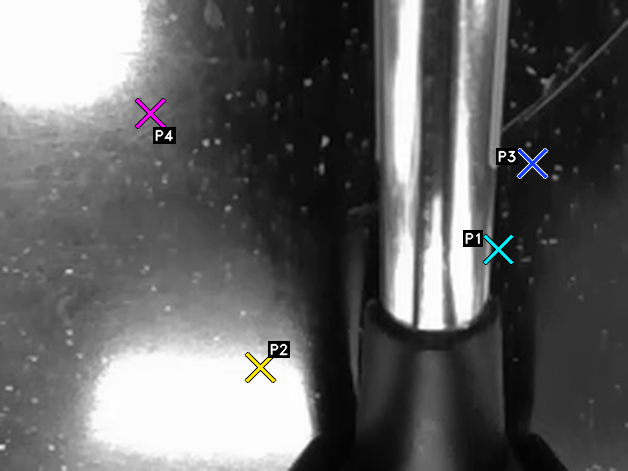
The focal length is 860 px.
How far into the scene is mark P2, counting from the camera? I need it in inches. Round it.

4 inches.

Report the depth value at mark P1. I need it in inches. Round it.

3 inches.

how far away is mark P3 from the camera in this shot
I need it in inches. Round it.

3 inches.

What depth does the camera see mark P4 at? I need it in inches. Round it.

3 inches.

